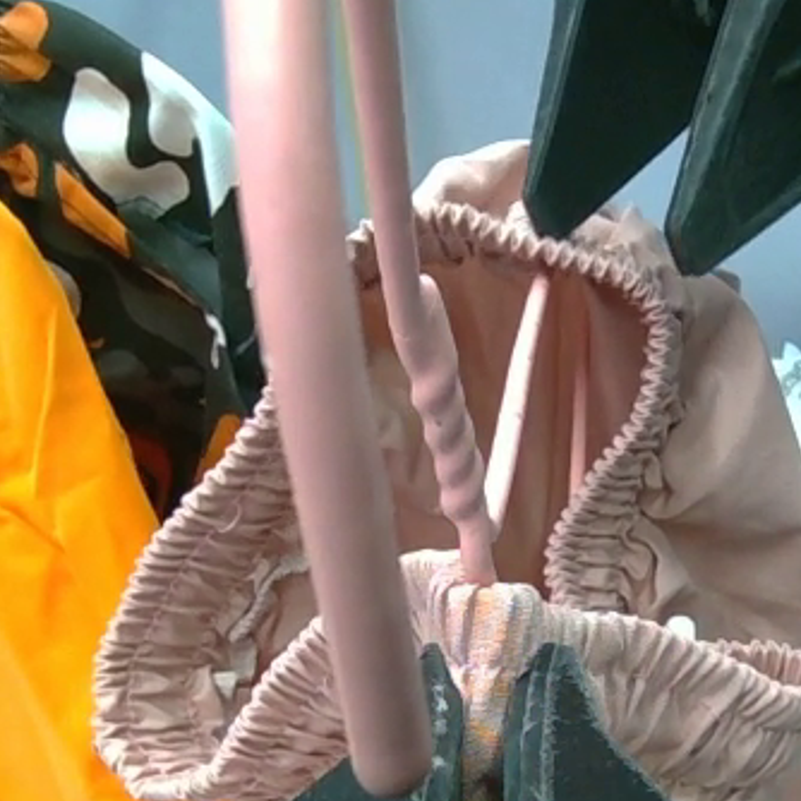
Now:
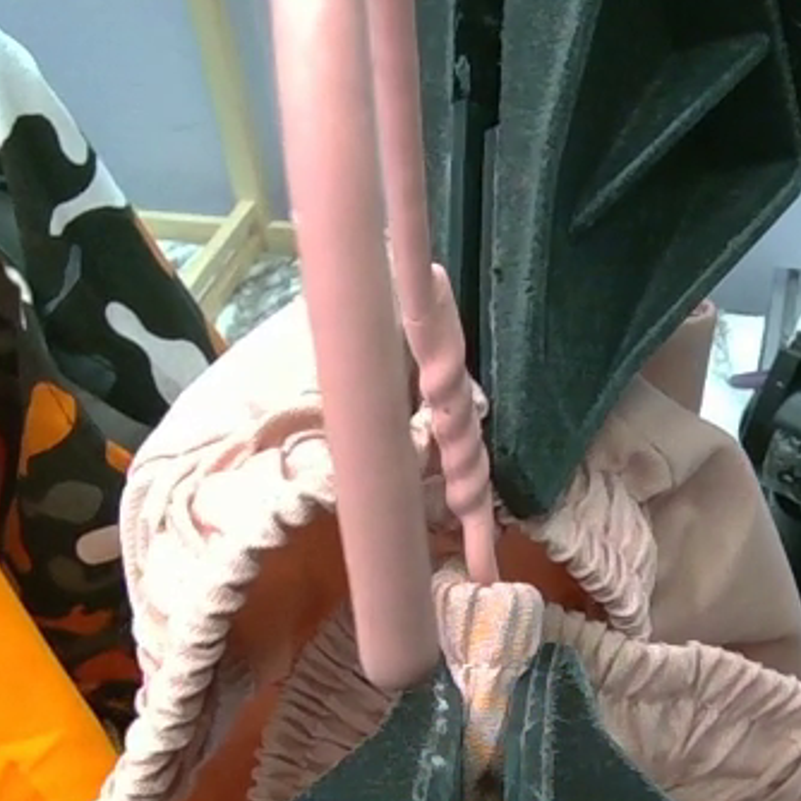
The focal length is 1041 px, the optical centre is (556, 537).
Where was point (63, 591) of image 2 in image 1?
hidden
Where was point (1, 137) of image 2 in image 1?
[215, 205]
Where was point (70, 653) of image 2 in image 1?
hidden
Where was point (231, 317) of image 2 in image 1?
hidden
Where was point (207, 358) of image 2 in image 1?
hidden
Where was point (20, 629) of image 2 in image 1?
hidden
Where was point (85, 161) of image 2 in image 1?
hidden
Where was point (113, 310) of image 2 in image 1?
hidden
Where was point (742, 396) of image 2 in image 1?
out of view
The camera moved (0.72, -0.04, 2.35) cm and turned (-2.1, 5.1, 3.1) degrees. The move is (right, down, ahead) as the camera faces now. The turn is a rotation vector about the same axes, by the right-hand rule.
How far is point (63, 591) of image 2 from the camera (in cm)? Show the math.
Same point in image 1: hidden, so can't triangulate
Depth ≈ 29.9 cm
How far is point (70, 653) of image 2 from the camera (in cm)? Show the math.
Same point in image 1: hidden, so can't triangulate
Depth ≈ 33.5 cm
